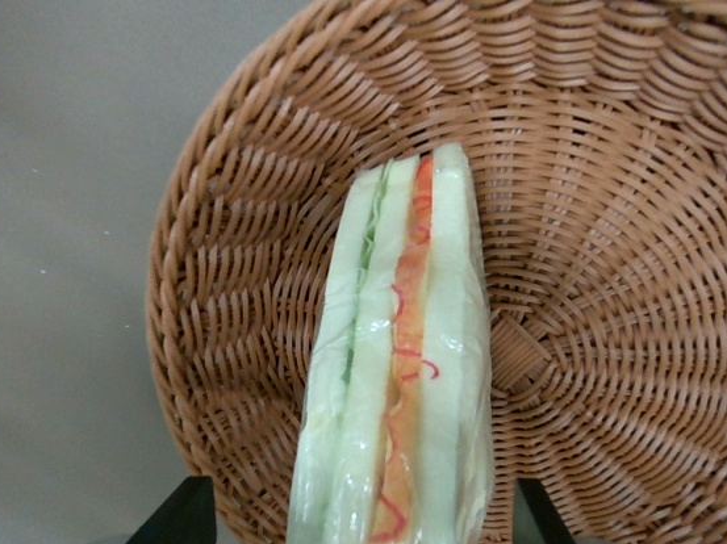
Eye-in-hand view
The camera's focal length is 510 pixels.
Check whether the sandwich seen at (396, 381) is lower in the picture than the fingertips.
no
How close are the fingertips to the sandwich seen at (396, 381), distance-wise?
1.5 in
